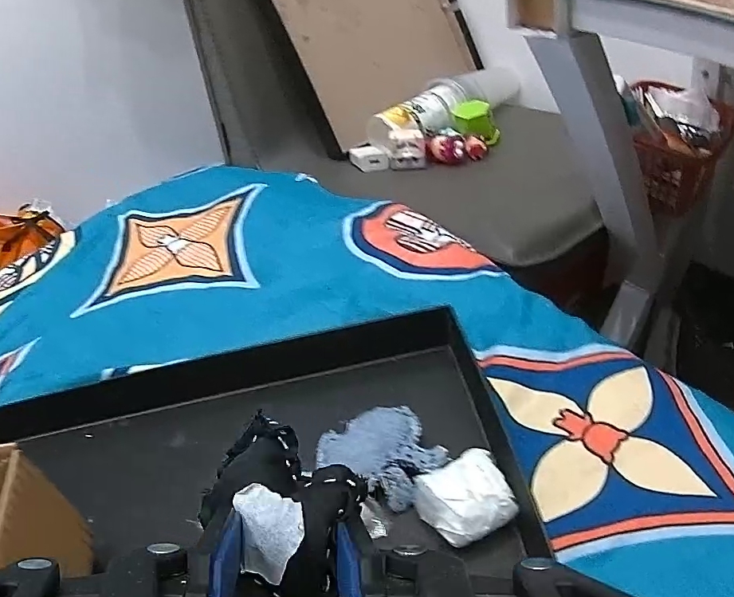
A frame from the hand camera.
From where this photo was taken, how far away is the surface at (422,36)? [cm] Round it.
~85 centimetres
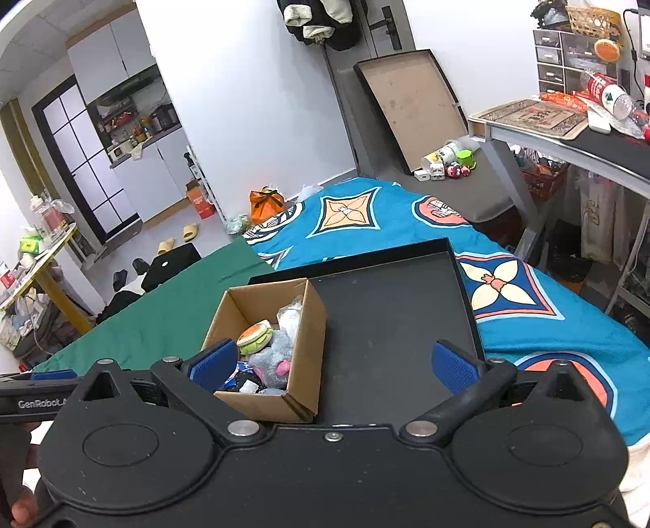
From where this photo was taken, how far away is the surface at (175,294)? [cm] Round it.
~70 centimetres
